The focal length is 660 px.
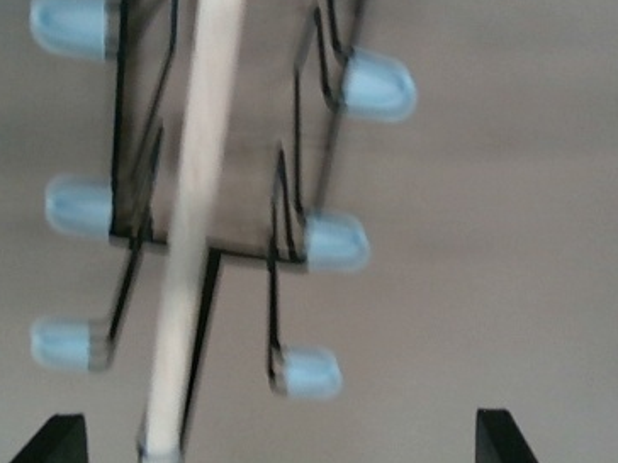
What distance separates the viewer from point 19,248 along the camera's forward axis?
0.450 metres

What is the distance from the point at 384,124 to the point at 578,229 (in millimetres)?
158

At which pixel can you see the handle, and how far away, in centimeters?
(194, 168), 22.3 centimeters

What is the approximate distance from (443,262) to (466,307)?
4.6 centimetres

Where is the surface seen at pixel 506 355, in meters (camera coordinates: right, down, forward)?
(0.151, 0.093, 0.505)

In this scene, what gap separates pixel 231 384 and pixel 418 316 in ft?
0.503

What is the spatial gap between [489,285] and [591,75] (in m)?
0.163

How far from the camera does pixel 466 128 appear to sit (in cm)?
40.5

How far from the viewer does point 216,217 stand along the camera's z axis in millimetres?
438

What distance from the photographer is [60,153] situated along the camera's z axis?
0.412m

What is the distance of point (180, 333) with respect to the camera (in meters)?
0.266

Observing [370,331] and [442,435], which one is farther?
[442,435]

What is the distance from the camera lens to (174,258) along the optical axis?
246 mm

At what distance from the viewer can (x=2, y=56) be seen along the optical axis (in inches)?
14.90

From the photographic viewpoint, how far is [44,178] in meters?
0.422

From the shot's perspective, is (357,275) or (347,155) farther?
(357,275)

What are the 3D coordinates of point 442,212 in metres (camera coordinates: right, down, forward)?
(0.089, -0.013, 0.438)

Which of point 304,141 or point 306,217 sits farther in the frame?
point 306,217
